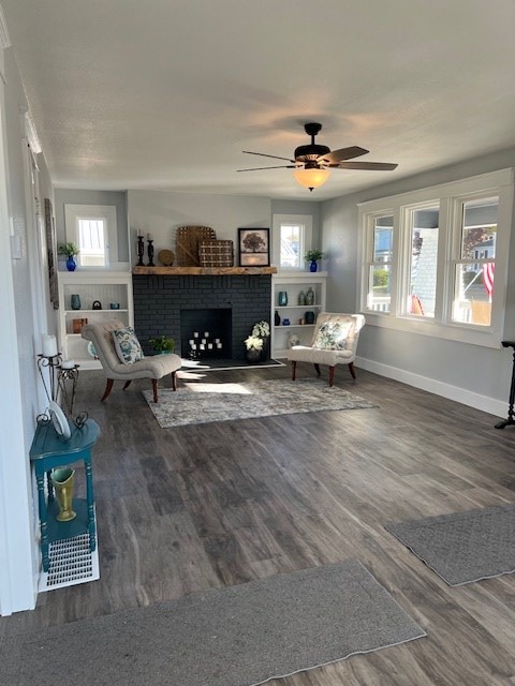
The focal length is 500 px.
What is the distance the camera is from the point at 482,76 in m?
2.77

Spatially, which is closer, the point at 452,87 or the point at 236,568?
the point at 236,568

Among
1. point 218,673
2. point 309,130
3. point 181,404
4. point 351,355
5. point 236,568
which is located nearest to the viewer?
point 218,673

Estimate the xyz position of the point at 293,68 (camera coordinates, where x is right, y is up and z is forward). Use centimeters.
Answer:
(19, 145, 263)

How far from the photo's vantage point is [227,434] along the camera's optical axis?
4160 millimetres

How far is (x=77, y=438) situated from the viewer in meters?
2.33

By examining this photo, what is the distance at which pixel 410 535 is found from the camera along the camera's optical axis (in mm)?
2568

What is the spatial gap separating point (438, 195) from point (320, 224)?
278 centimetres

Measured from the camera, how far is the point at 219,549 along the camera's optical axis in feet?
8.07

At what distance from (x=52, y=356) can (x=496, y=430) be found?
3603 mm

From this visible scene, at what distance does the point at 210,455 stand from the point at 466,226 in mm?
3567

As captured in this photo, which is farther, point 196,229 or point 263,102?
point 196,229

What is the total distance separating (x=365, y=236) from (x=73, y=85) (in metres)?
4.67

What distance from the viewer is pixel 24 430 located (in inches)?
78.3

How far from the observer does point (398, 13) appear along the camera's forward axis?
82.0 inches

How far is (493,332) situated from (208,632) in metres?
3.92

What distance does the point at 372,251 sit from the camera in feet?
22.2

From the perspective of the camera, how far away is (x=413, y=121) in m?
3.61

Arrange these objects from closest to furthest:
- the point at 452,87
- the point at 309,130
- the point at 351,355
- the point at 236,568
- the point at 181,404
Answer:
1. the point at 236,568
2. the point at 452,87
3. the point at 309,130
4. the point at 181,404
5. the point at 351,355

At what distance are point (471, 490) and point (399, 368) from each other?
3.19 meters

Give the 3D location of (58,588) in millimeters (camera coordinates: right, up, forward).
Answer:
(-865, -1070, 2164)

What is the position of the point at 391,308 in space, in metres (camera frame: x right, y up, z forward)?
(1.69, 0.44, 6.32)

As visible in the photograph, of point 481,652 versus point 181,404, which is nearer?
point 481,652
